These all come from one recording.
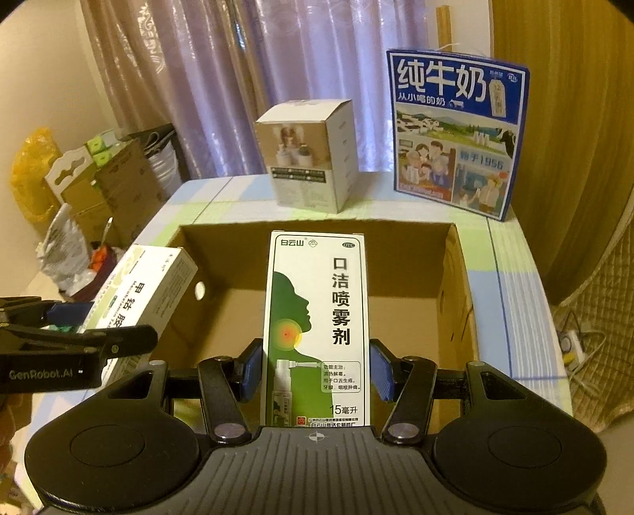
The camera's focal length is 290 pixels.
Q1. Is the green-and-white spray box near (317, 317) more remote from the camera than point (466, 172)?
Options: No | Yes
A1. No

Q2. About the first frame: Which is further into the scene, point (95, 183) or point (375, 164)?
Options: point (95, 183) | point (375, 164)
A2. point (375, 164)

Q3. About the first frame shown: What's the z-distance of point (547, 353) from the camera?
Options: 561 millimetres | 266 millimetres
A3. 266 millimetres

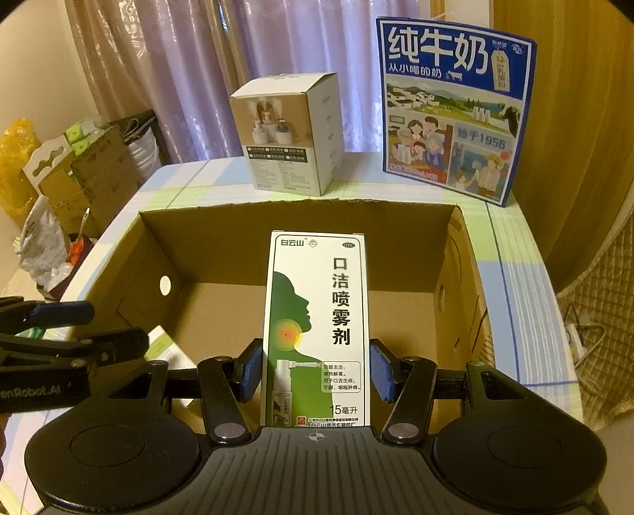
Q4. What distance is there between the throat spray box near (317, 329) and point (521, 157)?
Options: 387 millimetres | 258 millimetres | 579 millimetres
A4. 579 millimetres

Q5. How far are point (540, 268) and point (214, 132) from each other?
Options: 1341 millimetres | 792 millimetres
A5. 1341 millimetres

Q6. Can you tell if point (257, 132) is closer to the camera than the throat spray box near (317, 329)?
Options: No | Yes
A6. No

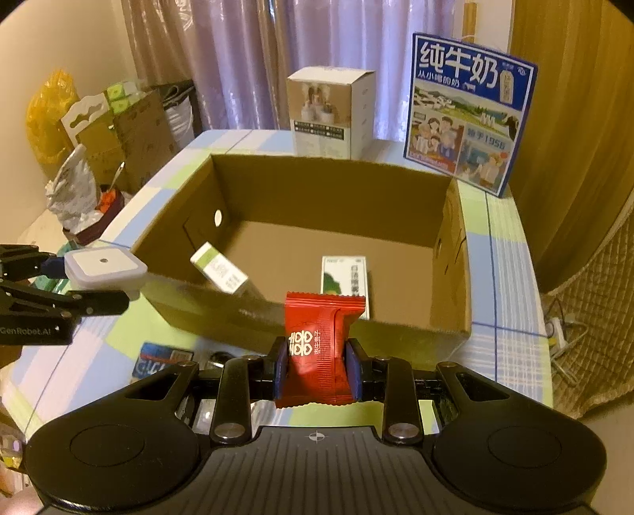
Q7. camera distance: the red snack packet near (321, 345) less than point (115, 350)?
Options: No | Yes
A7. Yes

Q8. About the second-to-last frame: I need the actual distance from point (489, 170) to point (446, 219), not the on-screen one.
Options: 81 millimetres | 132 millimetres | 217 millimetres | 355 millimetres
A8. 217 millimetres

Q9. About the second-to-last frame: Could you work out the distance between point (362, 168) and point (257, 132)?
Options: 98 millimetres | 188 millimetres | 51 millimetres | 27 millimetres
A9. 188 millimetres

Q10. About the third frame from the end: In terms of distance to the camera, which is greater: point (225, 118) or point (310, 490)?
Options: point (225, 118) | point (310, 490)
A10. point (225, 118)

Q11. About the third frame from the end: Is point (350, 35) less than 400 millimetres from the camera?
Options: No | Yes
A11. No

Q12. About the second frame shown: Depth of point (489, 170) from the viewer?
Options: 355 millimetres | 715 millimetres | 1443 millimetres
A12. 355 millimetres

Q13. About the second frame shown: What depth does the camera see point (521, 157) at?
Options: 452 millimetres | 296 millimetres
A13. 452 millimetres

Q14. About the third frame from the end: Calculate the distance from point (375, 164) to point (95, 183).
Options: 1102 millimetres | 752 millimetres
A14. 1102 millimetres

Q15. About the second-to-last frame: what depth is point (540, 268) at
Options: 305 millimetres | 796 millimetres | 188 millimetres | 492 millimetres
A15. 305 millimetres

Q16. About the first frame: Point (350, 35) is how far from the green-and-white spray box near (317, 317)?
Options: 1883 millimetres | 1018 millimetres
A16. 1018 millimetres

